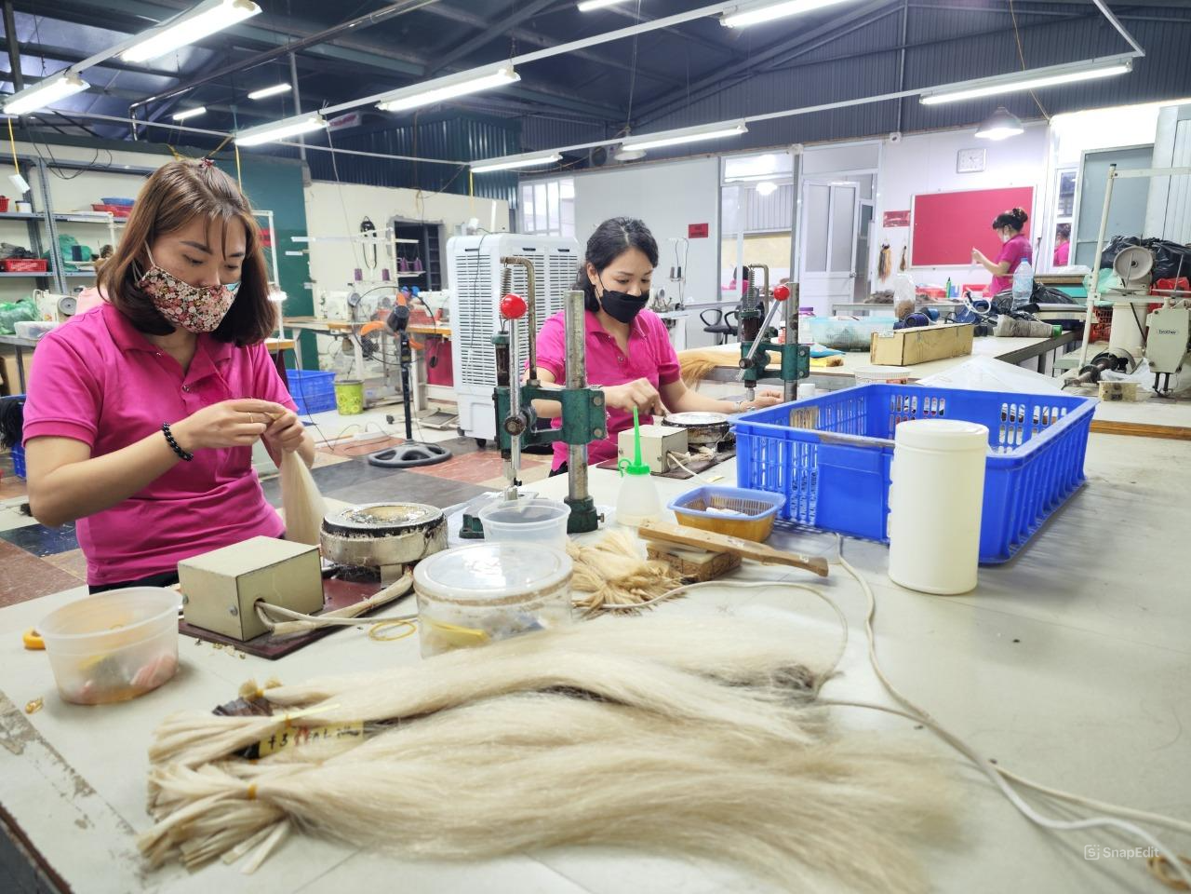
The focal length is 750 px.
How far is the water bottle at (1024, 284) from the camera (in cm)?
555.1
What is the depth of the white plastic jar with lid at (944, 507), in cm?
127.0
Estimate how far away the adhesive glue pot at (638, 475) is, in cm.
168.2
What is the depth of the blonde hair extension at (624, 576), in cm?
132.0
